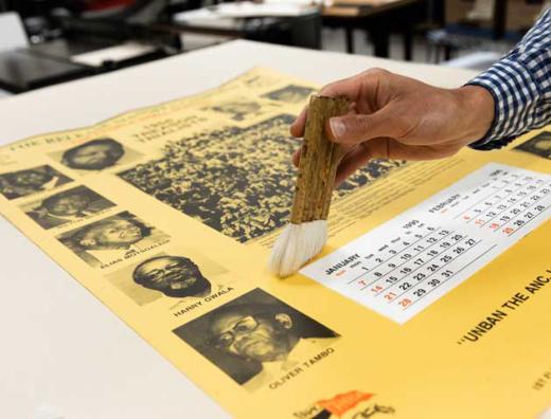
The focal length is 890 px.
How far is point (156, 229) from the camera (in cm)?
81.7
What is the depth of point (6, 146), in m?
1.042
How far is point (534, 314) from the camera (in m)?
0.661
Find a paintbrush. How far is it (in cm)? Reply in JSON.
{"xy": [309, 189], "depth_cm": 72.8}
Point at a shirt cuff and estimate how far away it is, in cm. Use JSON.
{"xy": [508, 102], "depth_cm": 80.3}
